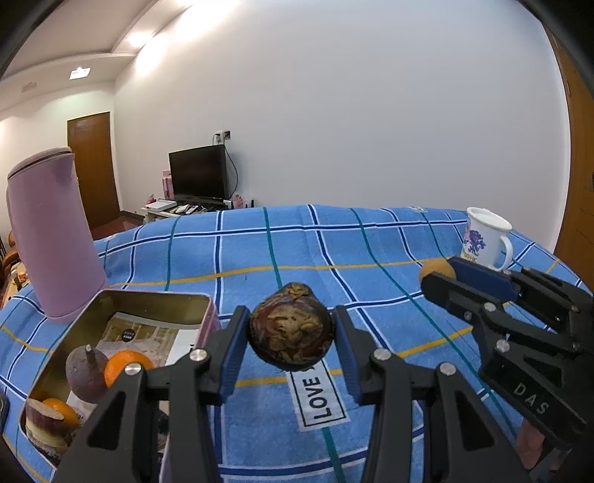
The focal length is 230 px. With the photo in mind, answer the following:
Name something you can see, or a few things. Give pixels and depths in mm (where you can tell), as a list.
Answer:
- tall pink cylinder [52, 238]
- purple fruit [86, 368]
- dark brown wrinkled fruit [290, 333]: 97 mm
- gold tin box [149, 299]: 197 mm

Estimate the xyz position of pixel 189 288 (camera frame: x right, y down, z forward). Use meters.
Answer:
(-0.135, 0.046, 0.277)

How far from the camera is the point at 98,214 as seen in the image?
9.500 feet

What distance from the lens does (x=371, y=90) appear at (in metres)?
0.989

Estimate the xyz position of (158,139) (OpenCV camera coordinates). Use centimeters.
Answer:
(-153.9, -133.7, 205.9)

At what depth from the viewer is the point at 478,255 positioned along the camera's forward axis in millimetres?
294

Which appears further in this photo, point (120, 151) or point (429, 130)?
point (120, 151)

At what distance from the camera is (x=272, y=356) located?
9.7cm

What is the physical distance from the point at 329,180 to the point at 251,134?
69.3 centimetres

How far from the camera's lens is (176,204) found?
77.08 inches

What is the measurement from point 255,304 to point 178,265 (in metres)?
0.135

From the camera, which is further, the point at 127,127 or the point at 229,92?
the point at 127,127

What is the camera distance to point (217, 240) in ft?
1.073

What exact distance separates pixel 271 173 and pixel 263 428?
158.7 centimetres

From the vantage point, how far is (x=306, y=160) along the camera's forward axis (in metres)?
1.377

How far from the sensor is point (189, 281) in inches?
11.35

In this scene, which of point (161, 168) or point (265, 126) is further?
point (161, 168)

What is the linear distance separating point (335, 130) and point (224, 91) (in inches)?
40.27
